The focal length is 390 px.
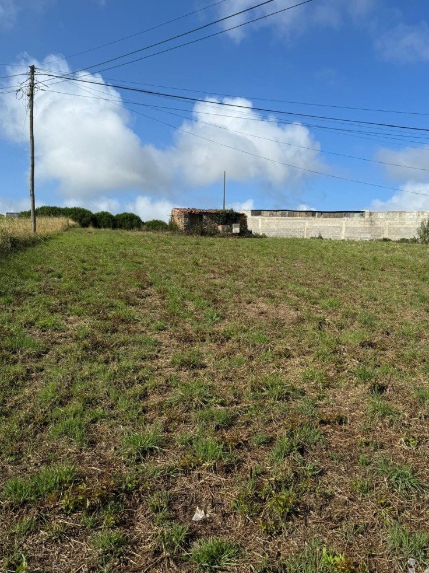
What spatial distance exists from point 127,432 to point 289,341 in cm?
292

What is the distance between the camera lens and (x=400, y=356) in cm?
514

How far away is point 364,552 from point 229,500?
3.00ft

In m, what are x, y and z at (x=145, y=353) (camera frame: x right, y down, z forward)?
(-0.90, 0.89, 5.15)

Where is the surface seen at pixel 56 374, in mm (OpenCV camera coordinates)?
(-1809, 1006, 4515)

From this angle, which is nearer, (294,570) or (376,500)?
(294,570)

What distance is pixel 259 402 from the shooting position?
398 centimetres

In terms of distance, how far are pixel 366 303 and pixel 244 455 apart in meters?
5.61

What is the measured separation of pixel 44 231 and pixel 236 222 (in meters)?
16.4

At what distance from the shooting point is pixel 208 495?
111 inches

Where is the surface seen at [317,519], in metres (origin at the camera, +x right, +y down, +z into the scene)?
(0.69, 1.56, 2.58)

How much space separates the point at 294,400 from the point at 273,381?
1.21 ft

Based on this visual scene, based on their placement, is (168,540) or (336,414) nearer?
(168,540)

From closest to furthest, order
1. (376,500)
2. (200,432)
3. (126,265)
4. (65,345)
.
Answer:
(376,500)
(200,432)
(65,345)
(126,265)

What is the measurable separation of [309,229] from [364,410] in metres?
27.7

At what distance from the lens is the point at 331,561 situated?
7.34ft

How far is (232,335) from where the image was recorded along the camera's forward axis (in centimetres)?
586

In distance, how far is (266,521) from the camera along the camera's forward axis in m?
2.55

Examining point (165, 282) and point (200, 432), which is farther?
point (165, 282)

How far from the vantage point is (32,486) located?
284cm

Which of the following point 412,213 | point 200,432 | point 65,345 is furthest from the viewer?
point 412,213

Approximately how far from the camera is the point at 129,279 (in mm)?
9171

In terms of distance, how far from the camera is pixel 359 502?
2.71 meters
